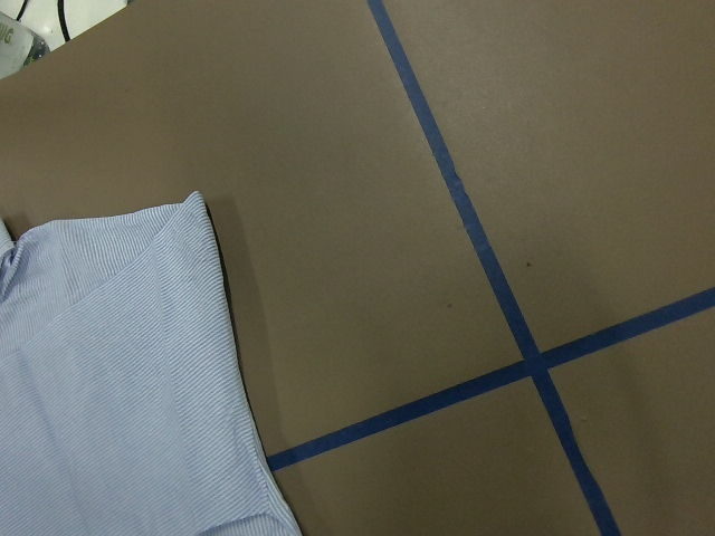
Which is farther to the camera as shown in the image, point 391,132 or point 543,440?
point 391,132

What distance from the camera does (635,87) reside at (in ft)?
1.070

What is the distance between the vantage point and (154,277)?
38.6 centimetres

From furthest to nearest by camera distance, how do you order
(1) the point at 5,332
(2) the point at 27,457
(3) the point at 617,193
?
(1) the point at 5,332
(2) the point at 27,457
(3) the point at 617,193

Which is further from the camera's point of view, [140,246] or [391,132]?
[140,246]

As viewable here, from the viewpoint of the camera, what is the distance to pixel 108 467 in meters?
0.365

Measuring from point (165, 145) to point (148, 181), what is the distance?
0.032 m

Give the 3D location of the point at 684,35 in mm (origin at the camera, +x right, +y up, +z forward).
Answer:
(205, 146, 324)

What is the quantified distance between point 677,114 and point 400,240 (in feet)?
0.613

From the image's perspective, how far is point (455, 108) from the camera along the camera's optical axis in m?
0.355

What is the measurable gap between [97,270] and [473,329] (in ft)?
0.954

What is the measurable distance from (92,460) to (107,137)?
0.255 meters

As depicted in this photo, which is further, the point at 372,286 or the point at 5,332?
the point at 5,332

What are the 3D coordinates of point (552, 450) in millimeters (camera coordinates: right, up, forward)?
(112, -107, 299)

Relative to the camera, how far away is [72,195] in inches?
16.88

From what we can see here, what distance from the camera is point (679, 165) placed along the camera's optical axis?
31.0 cm

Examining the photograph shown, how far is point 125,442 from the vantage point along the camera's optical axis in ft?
1.200

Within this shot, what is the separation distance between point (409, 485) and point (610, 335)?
15.0cm

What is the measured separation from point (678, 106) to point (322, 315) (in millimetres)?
260

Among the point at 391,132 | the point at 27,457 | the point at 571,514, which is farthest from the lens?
the point at 27,457

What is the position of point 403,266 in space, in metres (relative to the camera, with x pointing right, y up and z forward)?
(0.030, 0.000, 0.343)

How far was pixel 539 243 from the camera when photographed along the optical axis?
32.3cm

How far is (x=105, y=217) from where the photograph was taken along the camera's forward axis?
0.416 metres
